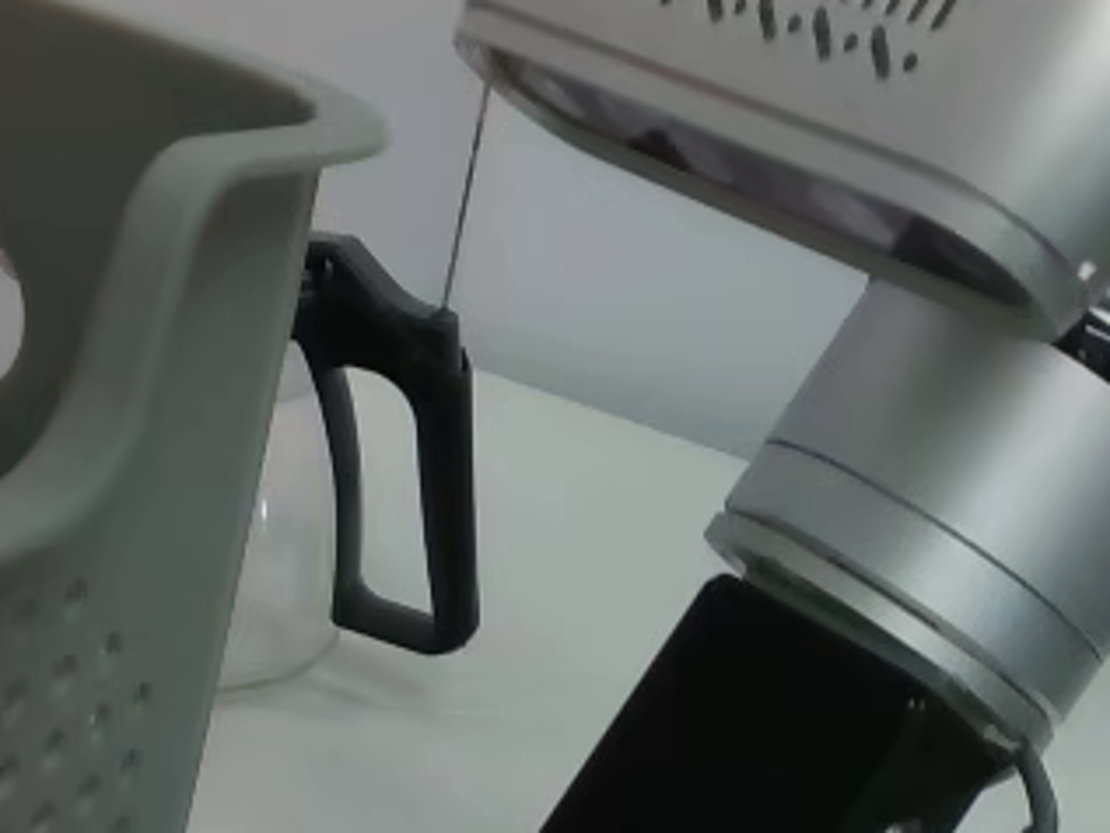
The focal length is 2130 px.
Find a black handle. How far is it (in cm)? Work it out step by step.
Location: (362, 323)
Endpoints: (366, 250), (425, 652)
Apparent span = √((425 − 366)² + (652 − 250)²) = 406 px
True span ≈ 10.8 cm
Distance = focal length × true span ÷ apparent span = 2130 × 10.8 ÷ 406 = 56.7 cm
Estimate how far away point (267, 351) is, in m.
0.282
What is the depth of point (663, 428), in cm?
94.6
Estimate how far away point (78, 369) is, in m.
0.238
